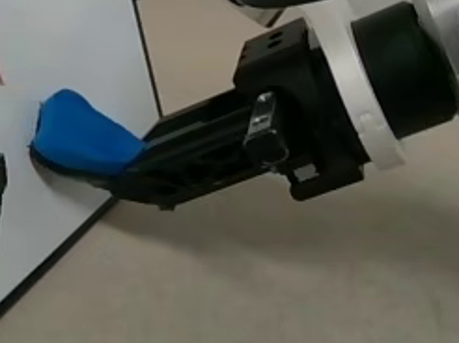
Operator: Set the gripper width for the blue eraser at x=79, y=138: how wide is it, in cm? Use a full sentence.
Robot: The width of the blue eraser at x=79, y=138 is 3.9cm.
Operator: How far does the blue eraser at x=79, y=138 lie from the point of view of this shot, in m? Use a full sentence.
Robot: The distance between the lens and the blue eraser at x=79, y=138 is 0.290m.
